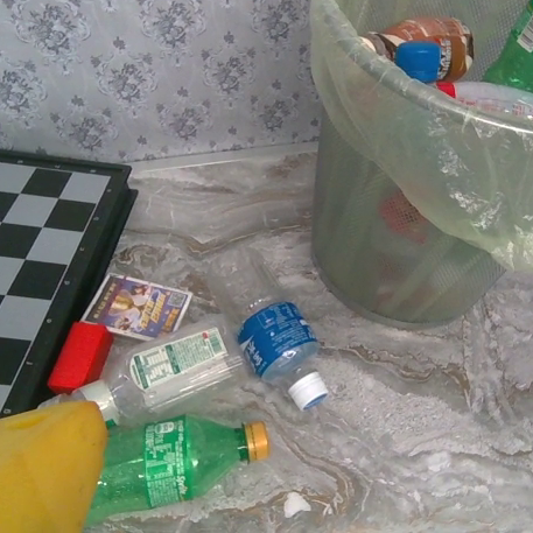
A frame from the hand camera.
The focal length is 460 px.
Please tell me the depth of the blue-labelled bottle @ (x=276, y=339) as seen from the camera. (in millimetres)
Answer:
393 millimetres
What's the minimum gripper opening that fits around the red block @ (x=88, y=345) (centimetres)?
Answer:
3.7 centimetres
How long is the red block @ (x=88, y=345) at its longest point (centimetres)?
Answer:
6.1 centimetres
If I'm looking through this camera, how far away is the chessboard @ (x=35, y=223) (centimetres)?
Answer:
45.6 centimetres
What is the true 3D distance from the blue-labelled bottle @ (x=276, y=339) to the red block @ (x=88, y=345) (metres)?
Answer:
0.169 metres
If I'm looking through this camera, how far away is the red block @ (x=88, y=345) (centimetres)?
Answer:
40.2 centimetres
